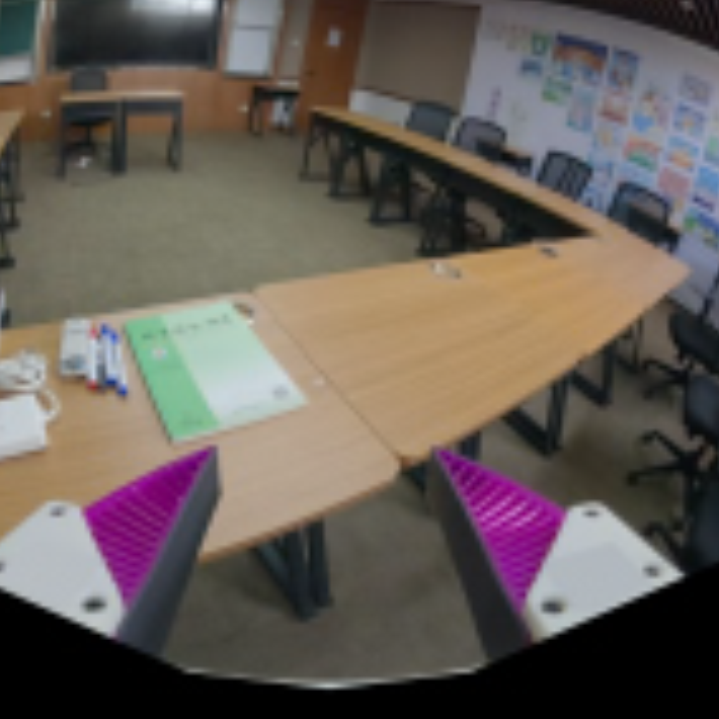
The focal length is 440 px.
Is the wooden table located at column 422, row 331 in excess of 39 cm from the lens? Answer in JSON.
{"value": true}

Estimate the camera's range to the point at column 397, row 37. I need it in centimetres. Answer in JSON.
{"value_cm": 541.0}

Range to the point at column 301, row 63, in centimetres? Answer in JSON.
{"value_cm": 548.2}

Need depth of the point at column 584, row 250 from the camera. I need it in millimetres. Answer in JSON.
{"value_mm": 1682}

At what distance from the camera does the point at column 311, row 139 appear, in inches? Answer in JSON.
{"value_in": 153.6}

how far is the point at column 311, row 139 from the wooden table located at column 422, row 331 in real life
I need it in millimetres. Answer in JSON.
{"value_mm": 3693}

